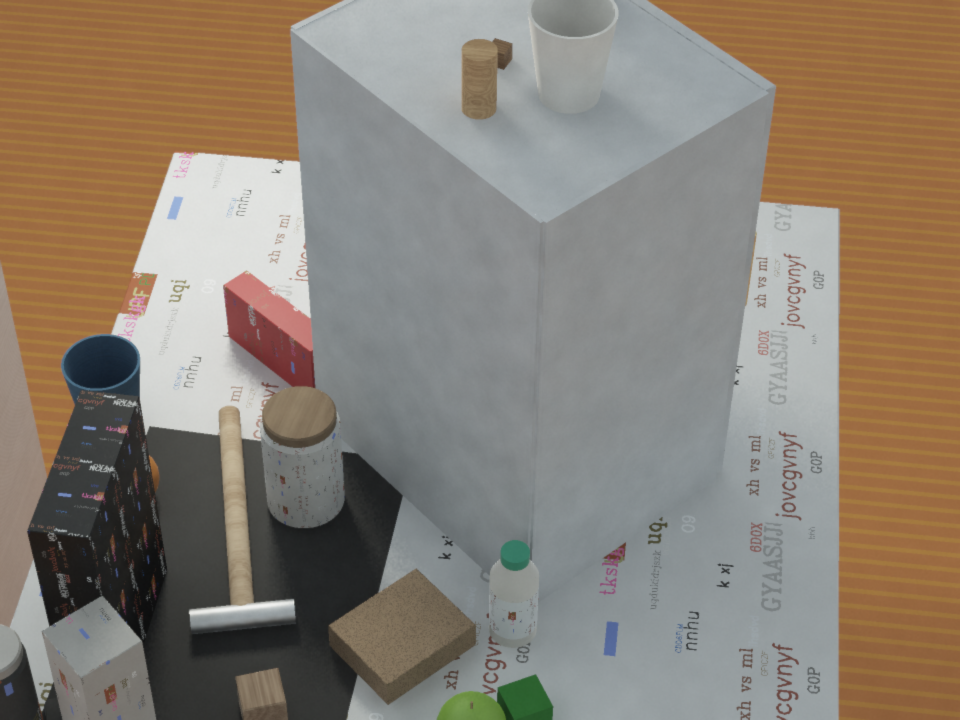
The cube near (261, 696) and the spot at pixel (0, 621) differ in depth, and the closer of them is the cube near (261, 696).
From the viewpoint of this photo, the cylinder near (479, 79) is 1.9 m away.
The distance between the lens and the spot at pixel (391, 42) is 2.0 m.
